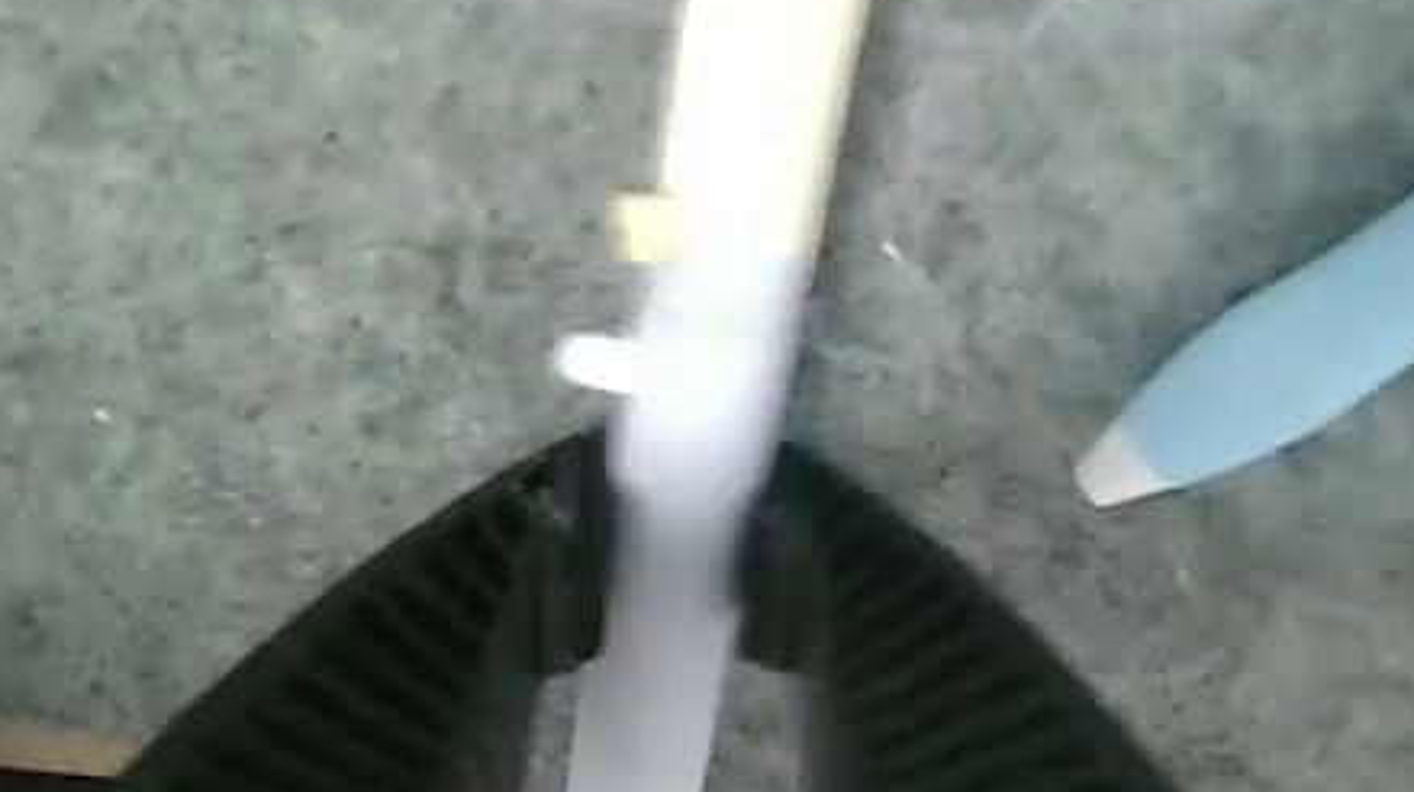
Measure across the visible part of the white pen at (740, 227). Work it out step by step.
Actual span ~ 1.5 cm
Edge pixels: (619, 202), (818, 244)
Span in pixels = sqrt((818 - 619)**2 + (244 - 202)**2) = 203 px
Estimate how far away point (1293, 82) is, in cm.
10.8
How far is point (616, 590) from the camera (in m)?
0.12
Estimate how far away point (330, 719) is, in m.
0.09
